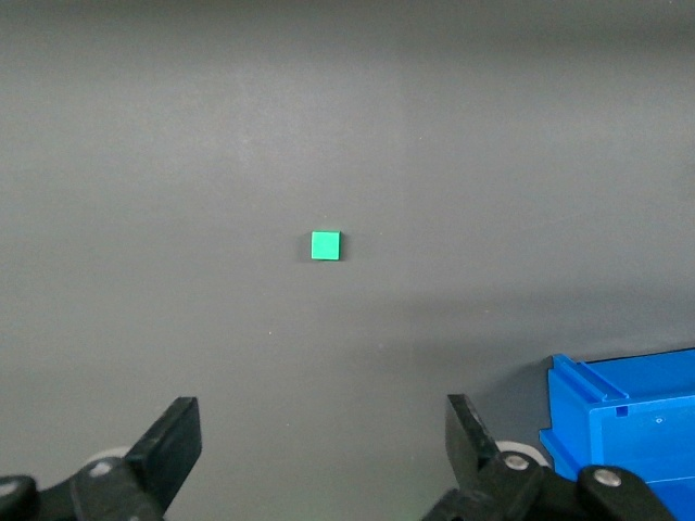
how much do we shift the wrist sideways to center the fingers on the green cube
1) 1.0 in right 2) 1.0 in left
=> 2
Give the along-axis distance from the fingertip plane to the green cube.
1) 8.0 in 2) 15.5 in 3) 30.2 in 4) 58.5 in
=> 2
